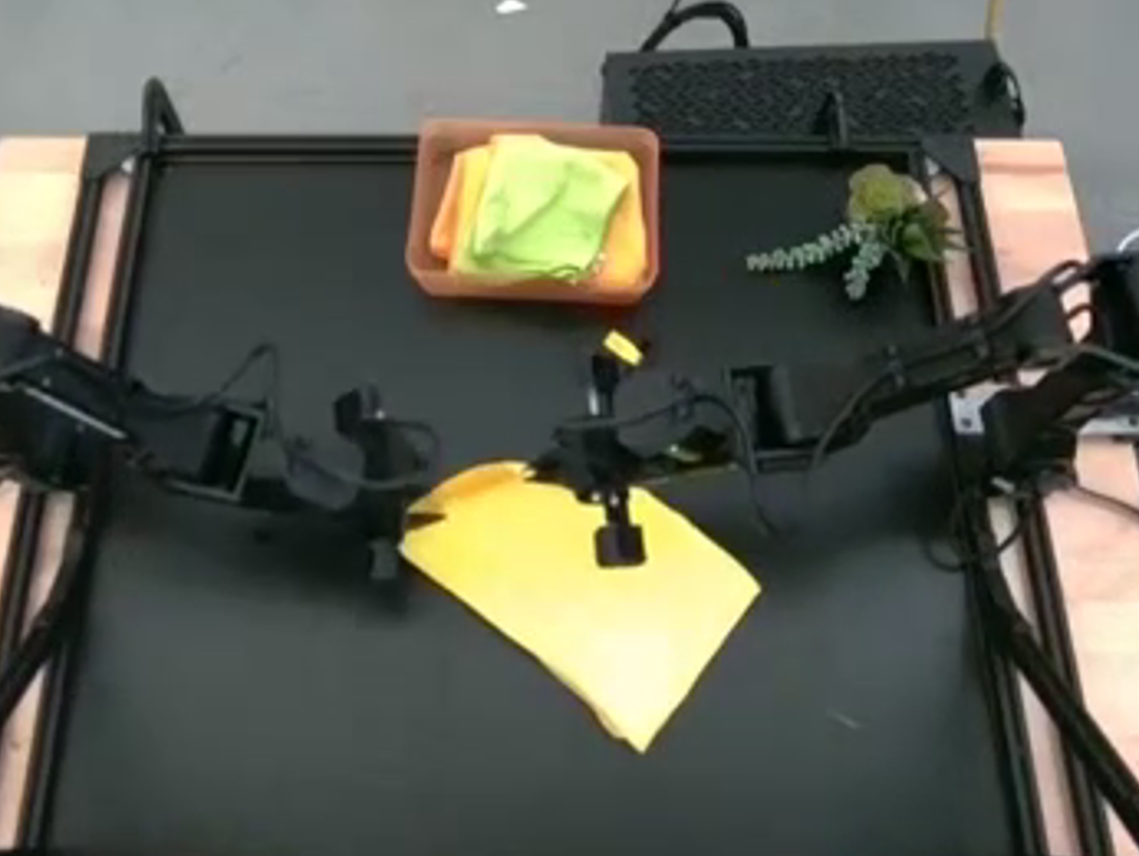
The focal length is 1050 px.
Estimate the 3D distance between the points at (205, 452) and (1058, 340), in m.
0.617
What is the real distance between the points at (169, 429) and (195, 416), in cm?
2.5
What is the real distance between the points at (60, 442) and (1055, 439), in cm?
84.9
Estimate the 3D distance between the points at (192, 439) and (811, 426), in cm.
47.0
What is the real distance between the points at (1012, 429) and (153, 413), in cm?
70.5
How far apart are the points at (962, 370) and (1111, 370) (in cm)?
8.8
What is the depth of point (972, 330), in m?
0.703
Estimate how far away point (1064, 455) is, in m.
0.883
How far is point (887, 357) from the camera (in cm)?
74.3
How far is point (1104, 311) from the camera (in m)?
0.718
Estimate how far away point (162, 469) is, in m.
0.800
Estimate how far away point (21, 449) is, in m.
0.882
